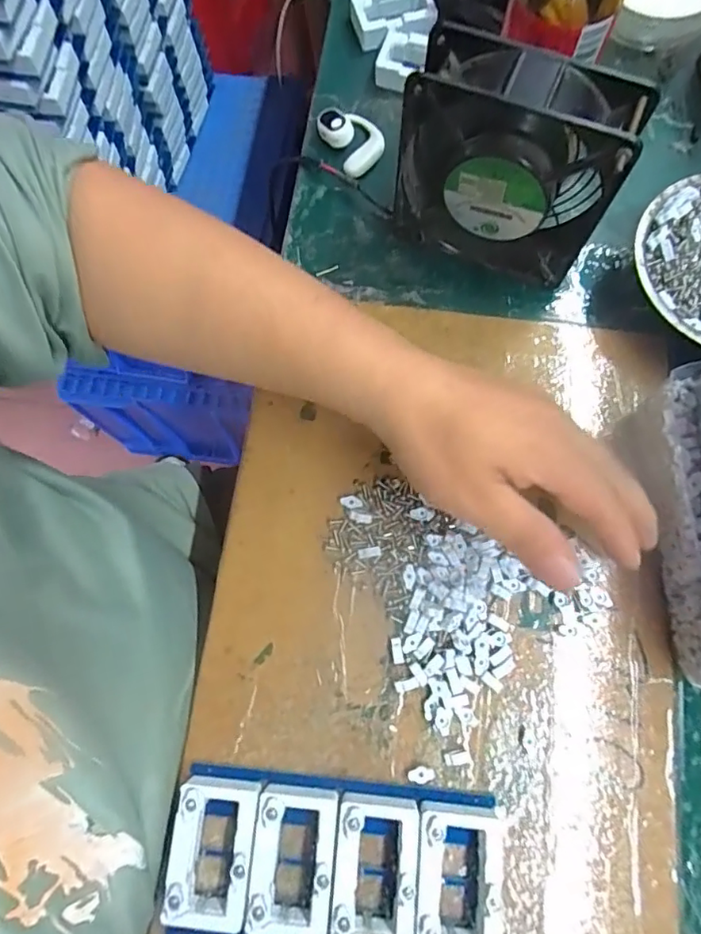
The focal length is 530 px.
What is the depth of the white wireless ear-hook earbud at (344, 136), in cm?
38.9
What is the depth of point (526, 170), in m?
0.292
